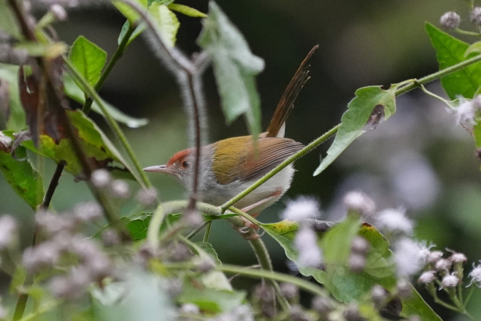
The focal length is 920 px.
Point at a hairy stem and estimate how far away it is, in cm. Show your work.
Location: (275, 277)
Opposite edges: (217, 266), (328, 294)
Span in the image = sqrt((328 - 217)**2 + (294 - 266)**2) = 114 px
True span ~ 5.0 cm
Depth = focal length * true span / span in the image = 920 * 5.0 / 114 = 40.4 cm
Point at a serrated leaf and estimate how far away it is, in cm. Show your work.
Location: (87, 141)
Opposite edges: (22, 143), (117, 151)
Span in the image = sqrt((117 - 22)**2 + (151 - 143)**2) = 95 px
True span ~ 5.0 cm
Depth = focal length * true span / span in the image = 920 * 5.0 / 95 = 48.4 cm
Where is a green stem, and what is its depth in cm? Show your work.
Location: (110, 120)
Opposite edges: (66, 58), (151, 186)
Span in the image = sqrt((151 - 66)**2 + (186 - 58)**2) = 154 px
True span ~ 7.2 cm
Depth = focal length * true span / span in the image = 920 * 7.2 / 154 = 43.0 cm
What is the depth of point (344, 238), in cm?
38.9
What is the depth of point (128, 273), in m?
0.38
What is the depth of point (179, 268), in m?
0.40
